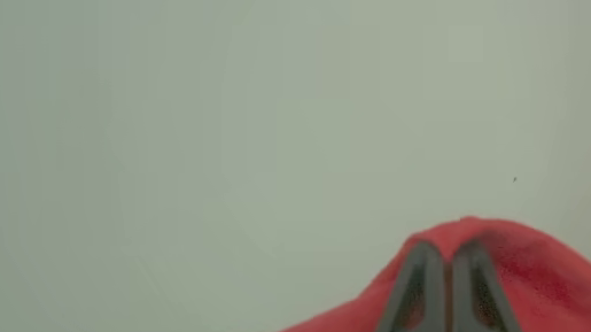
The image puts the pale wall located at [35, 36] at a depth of 39cm.
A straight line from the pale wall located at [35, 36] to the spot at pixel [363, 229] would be 29cm long.
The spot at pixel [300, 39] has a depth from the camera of 47cm.
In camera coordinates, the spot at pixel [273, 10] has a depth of 46cm.
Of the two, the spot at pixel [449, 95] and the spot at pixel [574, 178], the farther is the spot at pixel [574, 178].
